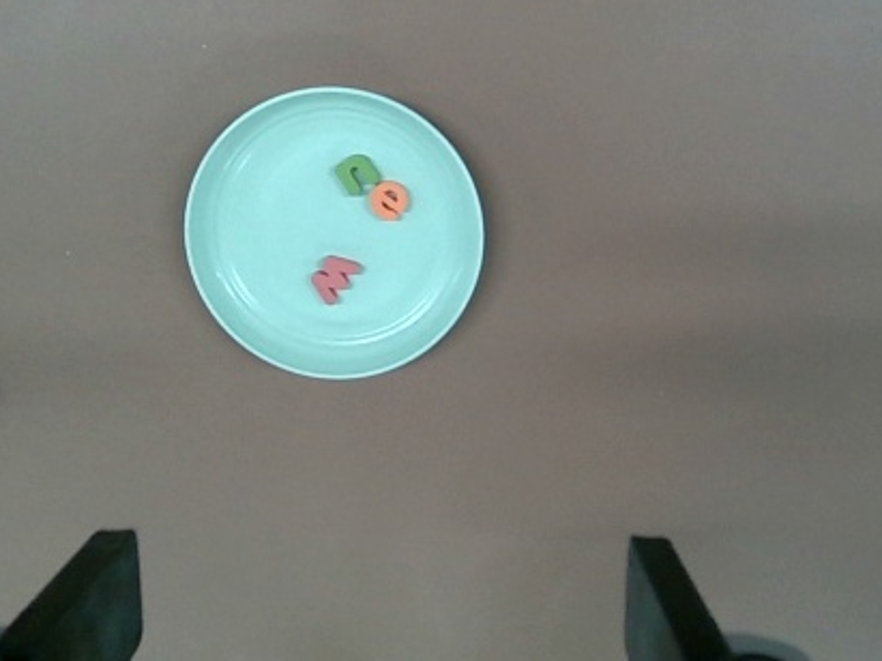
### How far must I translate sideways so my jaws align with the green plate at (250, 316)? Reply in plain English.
It comes to 4.8 in to the left.

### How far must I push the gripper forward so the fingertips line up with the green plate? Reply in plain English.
16.4 in in the pointing direction.

